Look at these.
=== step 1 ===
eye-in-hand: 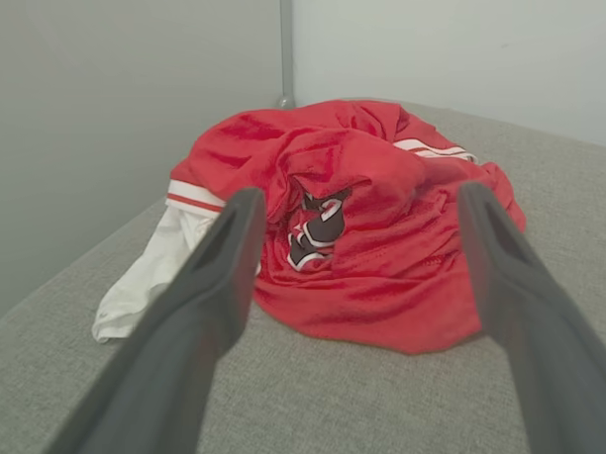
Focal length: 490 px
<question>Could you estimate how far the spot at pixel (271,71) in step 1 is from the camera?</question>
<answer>754 mm</answer>
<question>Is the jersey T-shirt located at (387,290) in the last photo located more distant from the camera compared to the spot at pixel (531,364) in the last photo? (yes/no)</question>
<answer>yes</answer>
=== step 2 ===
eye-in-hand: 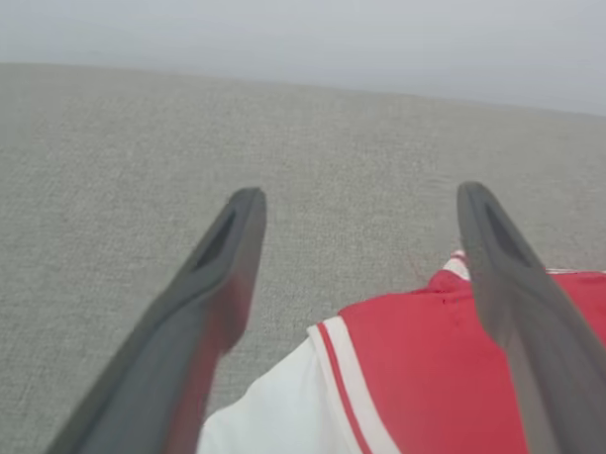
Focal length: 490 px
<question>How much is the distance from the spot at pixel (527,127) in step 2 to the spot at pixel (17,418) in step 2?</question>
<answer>400 mm</answer>
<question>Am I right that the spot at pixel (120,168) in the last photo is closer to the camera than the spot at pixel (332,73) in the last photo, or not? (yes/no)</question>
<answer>yes</answer>
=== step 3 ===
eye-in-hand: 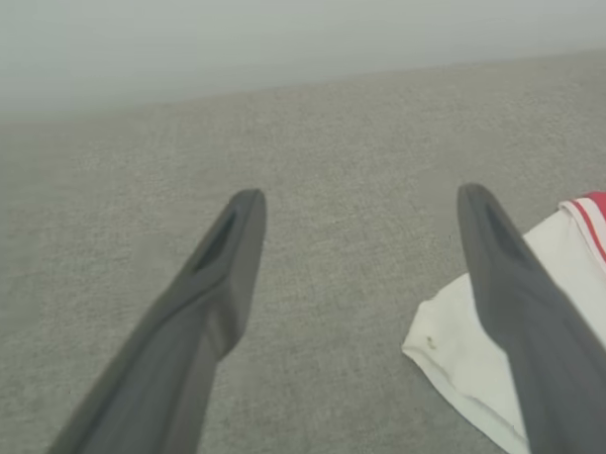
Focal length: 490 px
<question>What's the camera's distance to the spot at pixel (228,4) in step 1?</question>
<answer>632 mm</answer>
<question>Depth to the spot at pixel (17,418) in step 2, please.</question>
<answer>228 mm</answer>
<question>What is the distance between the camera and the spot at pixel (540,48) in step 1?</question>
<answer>570 mm</answer>
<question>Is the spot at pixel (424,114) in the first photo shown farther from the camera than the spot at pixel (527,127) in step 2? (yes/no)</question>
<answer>yes</answer>
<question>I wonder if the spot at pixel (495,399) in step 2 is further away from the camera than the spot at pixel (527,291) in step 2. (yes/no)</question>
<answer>yes</answer>
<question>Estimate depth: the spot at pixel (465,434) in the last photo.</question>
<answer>196 mm</answer>
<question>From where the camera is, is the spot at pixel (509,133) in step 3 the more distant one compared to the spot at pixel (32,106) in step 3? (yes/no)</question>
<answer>no</answer>
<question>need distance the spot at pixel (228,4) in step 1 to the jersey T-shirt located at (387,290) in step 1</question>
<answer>514 mm</answer>
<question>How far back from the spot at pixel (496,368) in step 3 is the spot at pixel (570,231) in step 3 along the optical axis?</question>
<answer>37 mm</answer>
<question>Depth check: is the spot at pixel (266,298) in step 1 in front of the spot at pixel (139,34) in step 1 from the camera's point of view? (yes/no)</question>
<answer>yes</answer>
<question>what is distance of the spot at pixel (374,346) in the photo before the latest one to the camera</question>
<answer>238 mm</answer>
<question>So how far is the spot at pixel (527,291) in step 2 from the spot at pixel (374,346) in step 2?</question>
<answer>172 mm</answer>
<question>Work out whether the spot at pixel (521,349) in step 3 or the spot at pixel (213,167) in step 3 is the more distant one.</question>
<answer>the spot at pixel (213,167) in step 3</answer>
